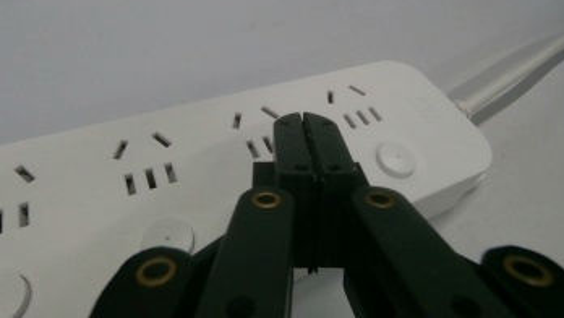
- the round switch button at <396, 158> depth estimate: 13.1 cm
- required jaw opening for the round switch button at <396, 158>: 1.5 cm
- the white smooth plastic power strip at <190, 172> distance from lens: 11.7 cm
